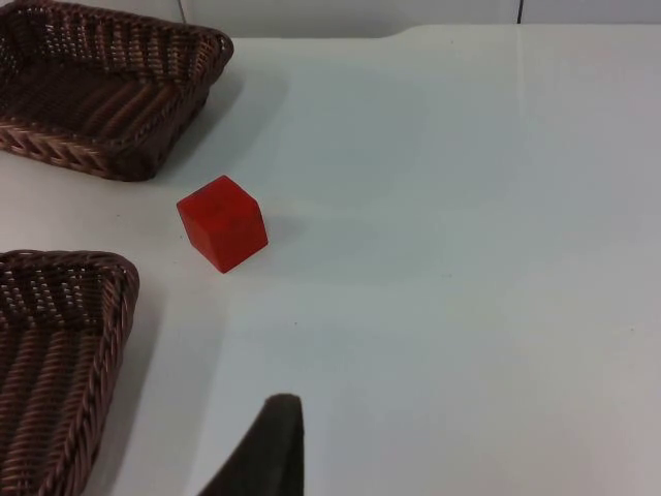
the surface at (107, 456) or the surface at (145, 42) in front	The surface at (107, 456).
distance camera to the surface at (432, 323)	461 millimetres.
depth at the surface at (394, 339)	456 millimetres.
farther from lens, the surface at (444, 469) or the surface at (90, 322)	The surface at (90, 322).
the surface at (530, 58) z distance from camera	671 millimetres.
